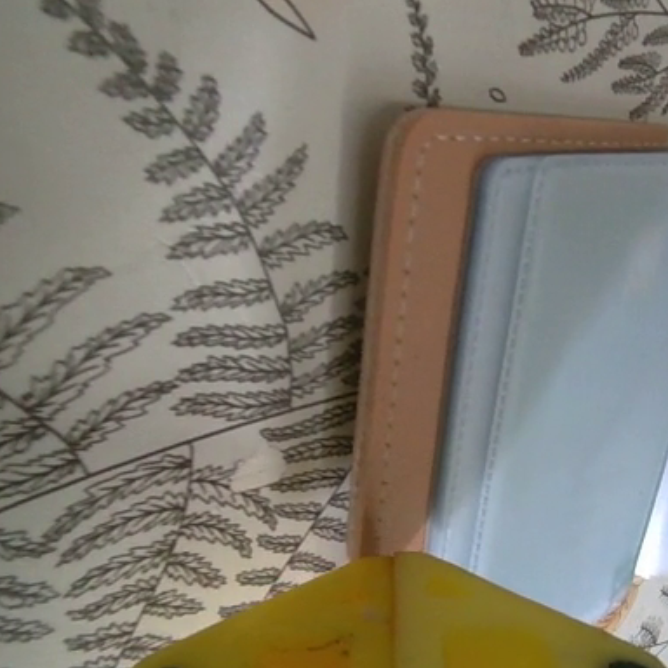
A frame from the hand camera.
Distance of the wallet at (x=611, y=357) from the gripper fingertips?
Around 5.2cm, I'd say.
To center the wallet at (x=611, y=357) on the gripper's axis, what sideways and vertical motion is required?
Move the gripper 3.6cm to the right and 2.0cm up.
